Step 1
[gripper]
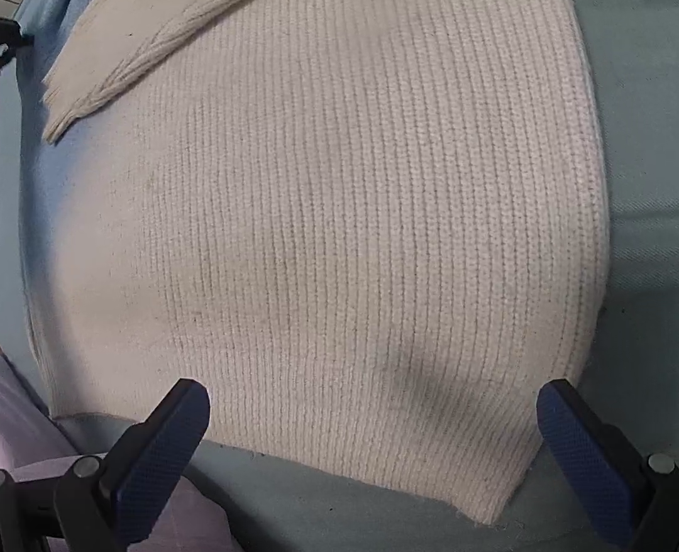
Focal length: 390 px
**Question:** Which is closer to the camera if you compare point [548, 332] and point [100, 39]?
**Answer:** The closer one is point [548, 332].

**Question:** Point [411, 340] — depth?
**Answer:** I'd estimate 18.8 centimetres.

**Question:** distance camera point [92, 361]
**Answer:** 30.2 centimetres or so.

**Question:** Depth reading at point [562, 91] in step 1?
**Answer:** Roughly 14.6 centimetres.

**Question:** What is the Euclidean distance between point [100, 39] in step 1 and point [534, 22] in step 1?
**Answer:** I get 36.8 centimetres.

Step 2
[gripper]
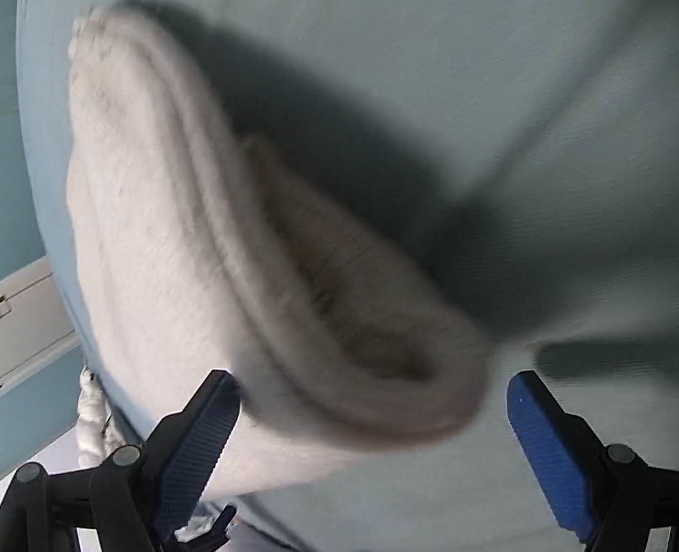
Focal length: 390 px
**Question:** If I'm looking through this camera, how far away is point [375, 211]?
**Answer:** 12.6 centimetres or so.

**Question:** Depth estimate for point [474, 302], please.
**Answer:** Estimated at 11.8 centimetres.

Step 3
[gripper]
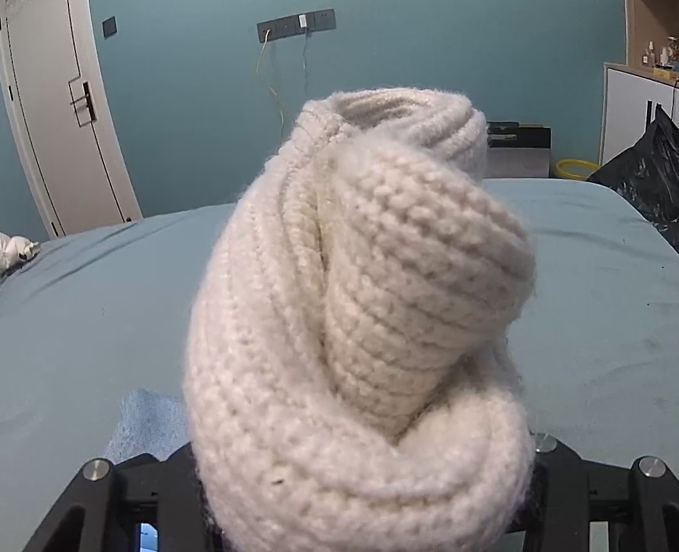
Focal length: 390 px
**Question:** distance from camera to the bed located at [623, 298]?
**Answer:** Depth: 46.9 centimetres.

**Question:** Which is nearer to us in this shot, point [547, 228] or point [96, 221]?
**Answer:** That's point [547, 228].

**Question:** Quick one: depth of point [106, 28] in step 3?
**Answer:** The camera is 167.6 centimetres from point [106, 28] in step 3.

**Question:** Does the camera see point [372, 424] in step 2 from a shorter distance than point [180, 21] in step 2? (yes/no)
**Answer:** yes

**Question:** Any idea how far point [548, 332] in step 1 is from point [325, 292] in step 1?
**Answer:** They're about 11.6 centimetres apart.

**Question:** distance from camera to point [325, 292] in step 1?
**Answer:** That's 20.7 centimetres.

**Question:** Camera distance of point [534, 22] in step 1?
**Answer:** Close to 14.7 centimetres.

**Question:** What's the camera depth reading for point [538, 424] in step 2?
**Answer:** Roughly 8.7 centimetres from the viewpoint.

